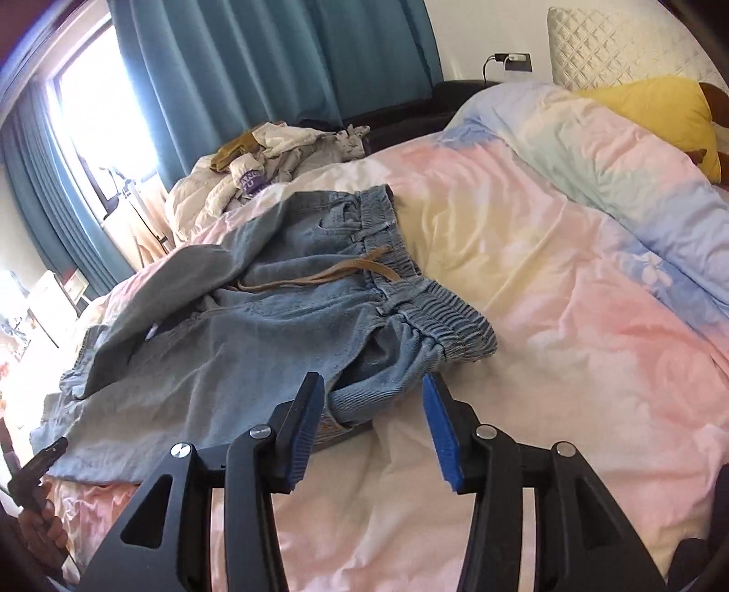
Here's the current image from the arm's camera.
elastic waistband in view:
True.
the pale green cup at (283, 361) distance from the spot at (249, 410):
No pale green cup visible.
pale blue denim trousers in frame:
True.
